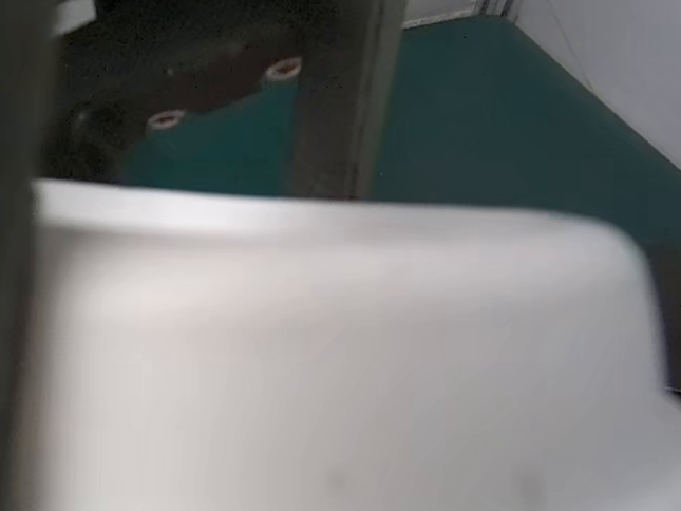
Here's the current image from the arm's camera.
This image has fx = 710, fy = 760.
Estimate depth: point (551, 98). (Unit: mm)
About 766 millimetres from the camera.
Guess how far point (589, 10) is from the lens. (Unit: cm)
About 80.7 centimetres from the camera.
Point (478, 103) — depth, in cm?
73.4 centimetres or so.
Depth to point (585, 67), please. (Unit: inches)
Roughly 32.2 inches from the viewpoint.
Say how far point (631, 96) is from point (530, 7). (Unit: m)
Roughly 0.164 metres.
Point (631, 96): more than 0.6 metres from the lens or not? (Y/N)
Y.
